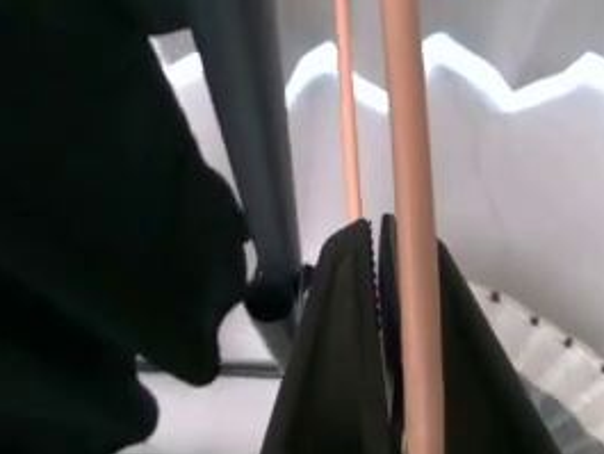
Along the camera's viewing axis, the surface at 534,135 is 115.3 cm out.
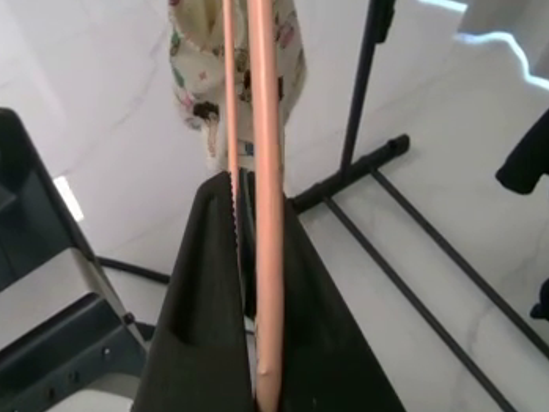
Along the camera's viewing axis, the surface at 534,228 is 120.4 cm out.
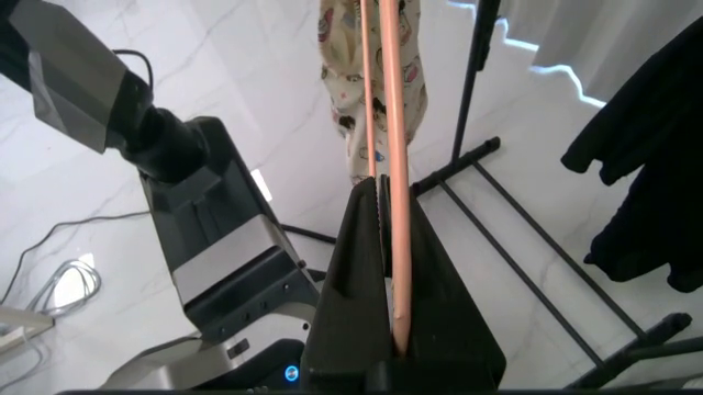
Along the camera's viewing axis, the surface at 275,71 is 151.2 cm out.
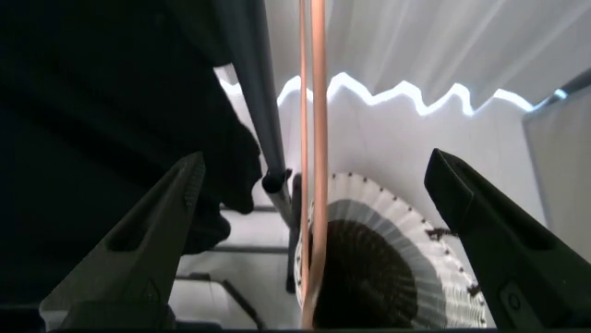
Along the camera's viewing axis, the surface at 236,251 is 101.1 cm out.
